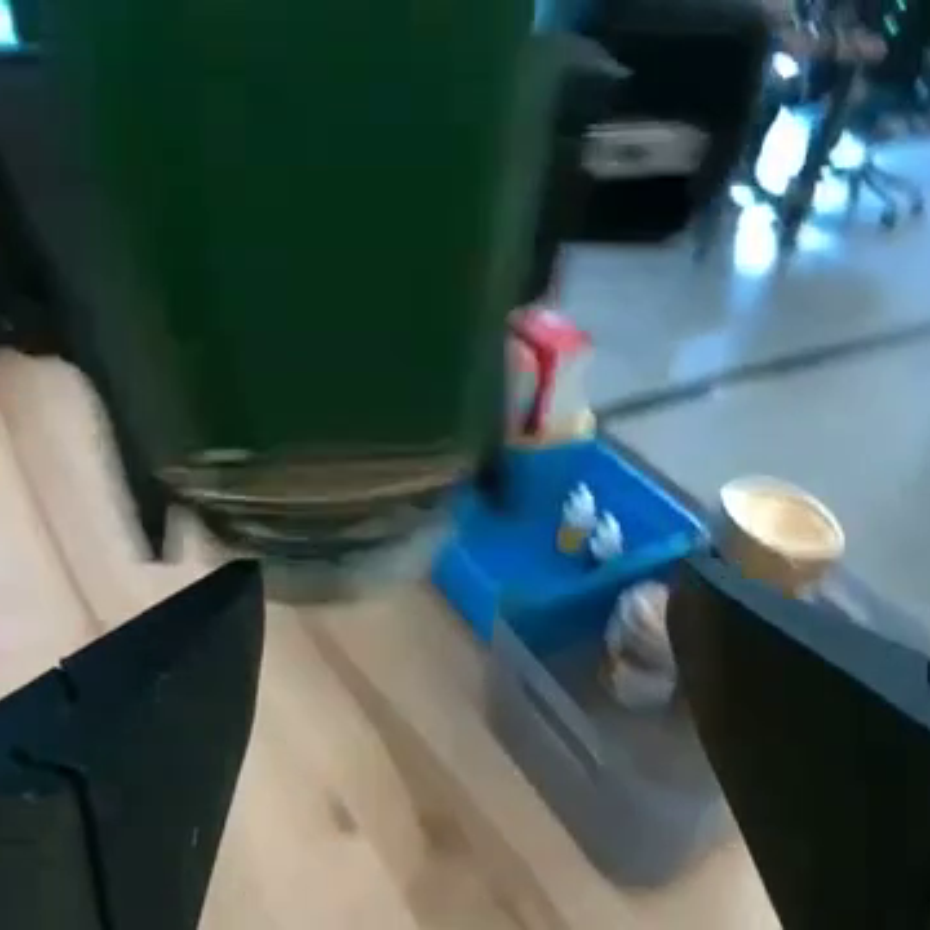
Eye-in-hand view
Input: Homework: in the wrist camera image, how far above or below the gripper axis is the jar at 311,259? Round it.
Output: Up: 4 centimeters
Input: The jar at 311,259 sideways from the fingers: how far? Round it.
Output: Left: 2 centimeters
Input: depth from camera for the jar at 311,259
Round it.
Output: 8 centimeters
